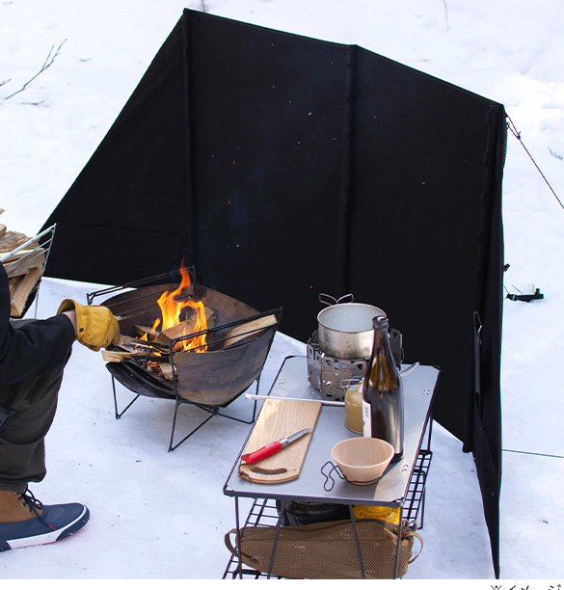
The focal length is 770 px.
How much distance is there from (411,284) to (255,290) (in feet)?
4.19

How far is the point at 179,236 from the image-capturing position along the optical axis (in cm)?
511

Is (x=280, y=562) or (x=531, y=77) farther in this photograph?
(x=531, y=77)

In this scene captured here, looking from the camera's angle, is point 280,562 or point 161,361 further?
point 161,361

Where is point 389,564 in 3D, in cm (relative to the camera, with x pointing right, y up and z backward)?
(36, -90, -257)

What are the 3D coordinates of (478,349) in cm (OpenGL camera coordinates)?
(85, -24, -333)

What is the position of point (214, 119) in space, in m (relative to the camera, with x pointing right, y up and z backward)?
(-0.41, 1.08, -4.68)

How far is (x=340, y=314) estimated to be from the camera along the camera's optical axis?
3090 millimetres

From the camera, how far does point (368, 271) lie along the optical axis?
13.5 feet

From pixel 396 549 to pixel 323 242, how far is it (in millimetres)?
2173

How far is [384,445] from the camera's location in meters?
2.40

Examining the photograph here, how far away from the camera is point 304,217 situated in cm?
441

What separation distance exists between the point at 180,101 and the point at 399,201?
175cm

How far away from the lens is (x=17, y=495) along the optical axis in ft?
10.3

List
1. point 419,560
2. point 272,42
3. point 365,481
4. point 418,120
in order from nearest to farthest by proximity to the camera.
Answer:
point 365,481, point 419,560, point 418,120, point 272,42

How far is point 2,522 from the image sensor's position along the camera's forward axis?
3.10 metres

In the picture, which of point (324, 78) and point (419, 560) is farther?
point (324, 78)

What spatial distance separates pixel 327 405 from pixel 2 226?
276cm

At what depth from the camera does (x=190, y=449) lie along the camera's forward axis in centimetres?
381

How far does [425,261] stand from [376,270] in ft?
1.28

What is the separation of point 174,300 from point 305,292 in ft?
2.61

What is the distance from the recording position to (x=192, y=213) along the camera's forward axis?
4.95m

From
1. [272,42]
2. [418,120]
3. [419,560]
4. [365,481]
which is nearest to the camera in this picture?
[365,481]
